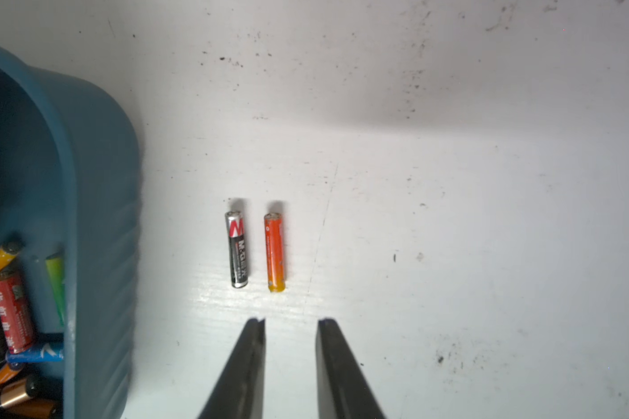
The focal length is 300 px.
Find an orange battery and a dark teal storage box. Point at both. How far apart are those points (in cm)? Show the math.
Orange battery: pixel (271, 219), depth ≈ 17.0 cm
Dark teal storage box: pixel (15, 135), depth ≈ 18.4 cm
Offset in the image plane ≈ 16.3 cm
Depth offset = 18.4 - 17.0 = 1.4 cm
Total distance = sqrt(offset in the image plane^2 + depth offset^2) = sqrt(16.3^2 + 1.4^2) = 16.4 cm
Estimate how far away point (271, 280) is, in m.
0.175
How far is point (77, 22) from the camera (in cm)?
17.0
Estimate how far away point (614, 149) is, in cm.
15.5
